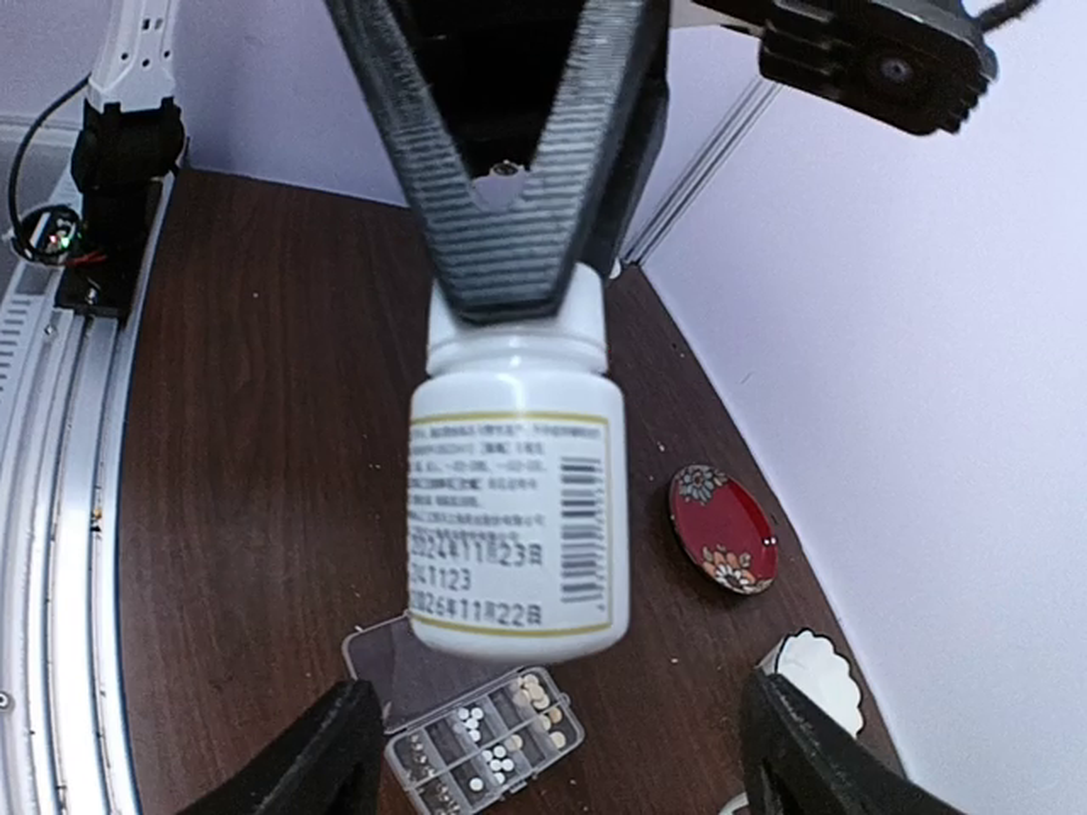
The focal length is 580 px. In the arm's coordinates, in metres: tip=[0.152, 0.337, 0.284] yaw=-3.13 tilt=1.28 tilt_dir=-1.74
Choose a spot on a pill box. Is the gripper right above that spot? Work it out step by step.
Pill box: pixel (462, 717)
Spot straight below the gripper: (317, 807)
Gap right in the image: about 0.084 m
Gap up in the image: about 0.076 m
Image right, in the arm's axes = (cos(yaw), sin(yaw)) = (cos(-3.13), sin(-3.13)) = (-1.000, -0.012)
Image up, in the arm's axes = (-sin(yaw), cos(yaw)) = (0.012, -1.000)
Move = gap right * image right + gap up * image up = 0.084 * (-1.000, -0.012) + 0.076 * (0.012, -1.000) = (-0.083, -0.077) m
Goal = tip + move = (0.152, 0.337) + (-0.083, -0.077) = (0.069, 0.260) m
Distance to move = sqrt((-0.083)^2 + (-0.077)^2) = 0.113 m
Lined up (within 0.02 m)? 0.113 >= 0.02, so no
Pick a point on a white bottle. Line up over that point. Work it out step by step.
White bottle: pixel (518, 547)
Spot straight below the gripper: (317, 807)
Gap right in the image: about -0.025 m (measured in the arm's xy plane; from this camera angle, the point appears right of the landing spot)
Gap up in the image: about 0.009 m
Image right, in the arm's axes = (cos(yaw), sin(yaw)) = (cos(-3.13), sin(-3.13)) = (-1.000, -0.012)
Image up, in the arm's axes = (-sin(yaw), cos(yaw)) = (0.012, -1.000)
Move = gap right * image right + gap up * image up = -0.025 * (-1.000, -0.012) + 0.009 * (0.012, -1.000) = (0.025, -0.009) m
Goal = tip + move = (0.152, 0.337) + (0.025, -0.009) = (0.177, 0.328) m
Distance to move = sqrt(0.025^2 + (-0.009)^2) = 0.027 m
Lined up already (within 0.02 m)? 0.027 >= 0.02, so no
